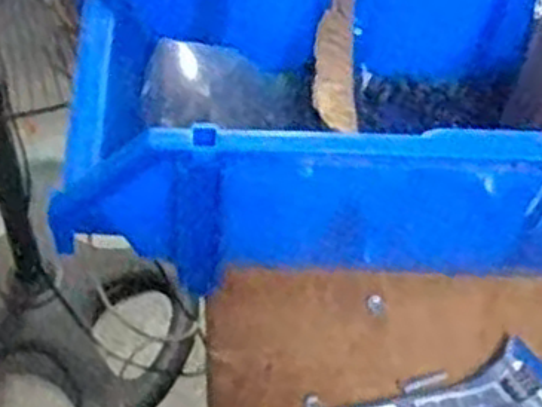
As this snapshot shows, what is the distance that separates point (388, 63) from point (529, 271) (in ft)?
0.566

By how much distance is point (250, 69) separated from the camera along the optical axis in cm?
70.5

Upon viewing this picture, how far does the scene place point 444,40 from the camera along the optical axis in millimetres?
708

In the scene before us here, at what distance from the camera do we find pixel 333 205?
1.922 feet

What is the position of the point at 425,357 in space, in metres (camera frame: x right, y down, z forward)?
(0.098, 0.097, 0.659)

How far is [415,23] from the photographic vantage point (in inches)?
27.51

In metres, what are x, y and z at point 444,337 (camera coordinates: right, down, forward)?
(0.111, 0.085, 0.663)

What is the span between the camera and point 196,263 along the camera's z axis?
2.054 ft

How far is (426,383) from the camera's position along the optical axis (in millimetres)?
633

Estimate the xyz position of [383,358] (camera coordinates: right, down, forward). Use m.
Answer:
(0.071, 0.098, 0.655)

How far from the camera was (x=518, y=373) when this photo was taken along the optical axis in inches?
25.05

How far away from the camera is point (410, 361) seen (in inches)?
25.87

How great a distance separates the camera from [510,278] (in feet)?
2.210
